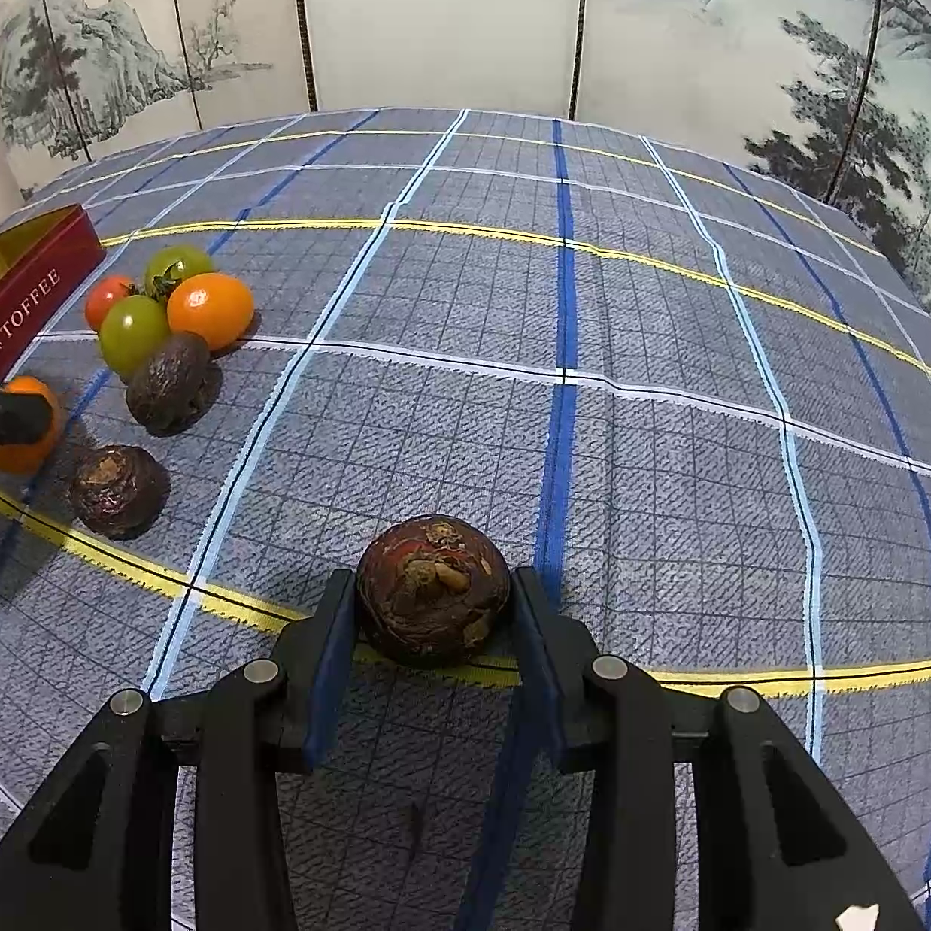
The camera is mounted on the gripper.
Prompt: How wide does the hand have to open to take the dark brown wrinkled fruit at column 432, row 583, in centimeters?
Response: Somewhere near 3.6 cm.

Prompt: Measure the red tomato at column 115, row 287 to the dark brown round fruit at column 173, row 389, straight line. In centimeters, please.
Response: I'd say 10.2 cm.

